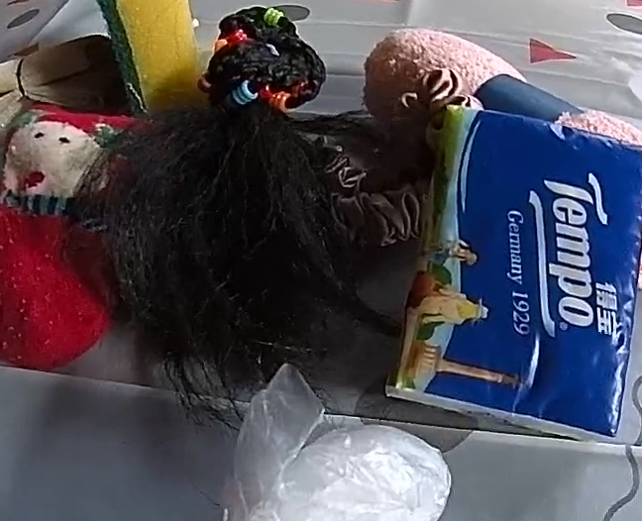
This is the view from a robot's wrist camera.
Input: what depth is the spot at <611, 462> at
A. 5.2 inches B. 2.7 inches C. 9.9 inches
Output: A
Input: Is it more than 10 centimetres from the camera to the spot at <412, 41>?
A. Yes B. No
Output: A
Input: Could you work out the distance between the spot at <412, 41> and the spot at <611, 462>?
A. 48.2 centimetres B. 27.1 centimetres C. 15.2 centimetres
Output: C
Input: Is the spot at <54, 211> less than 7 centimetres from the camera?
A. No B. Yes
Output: A
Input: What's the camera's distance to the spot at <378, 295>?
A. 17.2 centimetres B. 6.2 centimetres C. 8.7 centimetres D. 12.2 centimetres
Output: A
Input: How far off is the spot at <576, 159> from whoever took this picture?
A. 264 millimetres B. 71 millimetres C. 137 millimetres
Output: C
